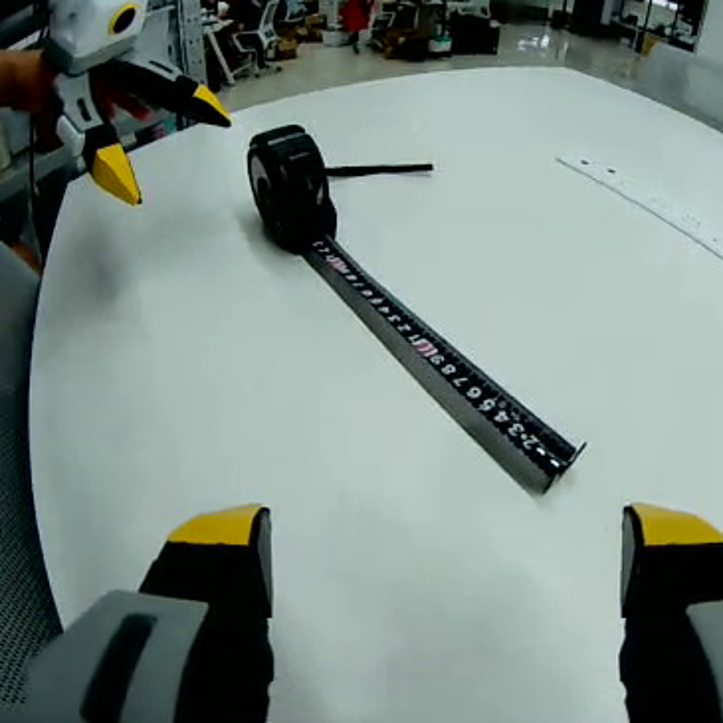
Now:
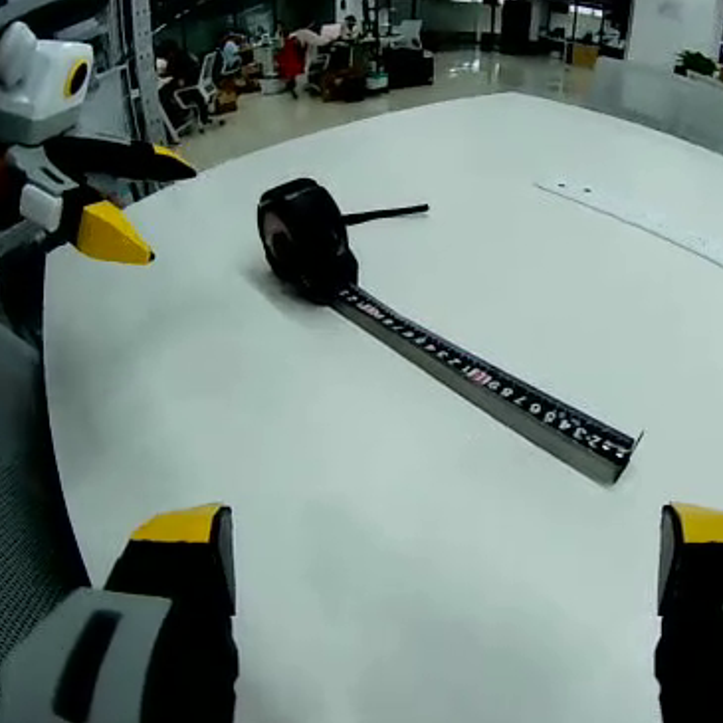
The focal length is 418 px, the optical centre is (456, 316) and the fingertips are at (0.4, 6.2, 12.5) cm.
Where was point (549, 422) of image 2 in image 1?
[485, 411]
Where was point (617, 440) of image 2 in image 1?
[555, 446]
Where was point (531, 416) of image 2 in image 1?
[467, 400]
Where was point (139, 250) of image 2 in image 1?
[130, 194]
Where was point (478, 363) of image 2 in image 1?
[428, 333]
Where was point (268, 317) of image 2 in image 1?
[244, 260]
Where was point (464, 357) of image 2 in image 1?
[415, 324]
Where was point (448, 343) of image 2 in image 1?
[403, 307]
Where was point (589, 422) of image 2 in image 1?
[529, 420]
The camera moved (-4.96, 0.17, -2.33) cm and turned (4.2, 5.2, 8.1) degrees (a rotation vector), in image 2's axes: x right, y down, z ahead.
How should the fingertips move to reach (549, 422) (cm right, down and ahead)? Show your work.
Match in image 1: (485, 411)
Lens distortion: small
With the camera's turn undone = (485, 411) rotated by (-4.2, -5.2, -8.1) degrees = (463, 441)
Shift in x = 463 - 549 = -86 px
Pixels from centre = 463 - 456 = 7 px
Depth = (focal length × move right - pixels from centre × move ahead) / shift = (418 × (-4.96) - 7 × (-2.33)) / (-86) = (-2073.28 - (-16.31)) / (-86) = -2056.97 / (-86) = 23.9 cm
Right of the camera ≈ 5.5 cm
Down from the camera ≈ 6.3 cm
Offset = (right, down, depth) - fingertips = (5.5, 6.3, 23.9) - (0.4, 6.2, 12.5) = (5.1, 0.1, 11.4) cm
Between the fingers? no
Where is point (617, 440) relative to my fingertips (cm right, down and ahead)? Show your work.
Match in image 1: (555, 446)
Lens distortion: too large to triangulate
Depth by eye ≈ 21.9 cm
Right of the camera ≈ 9.2 cm
Down from the camera ≈ 7.0 cm
Offset = (right, down, depth) - fingertips = (9.2, 7.0, 21.9) - (0.4, 6.2, 12.5) = (8.8, 0.8, 9.4) cm
Between the fingers? no
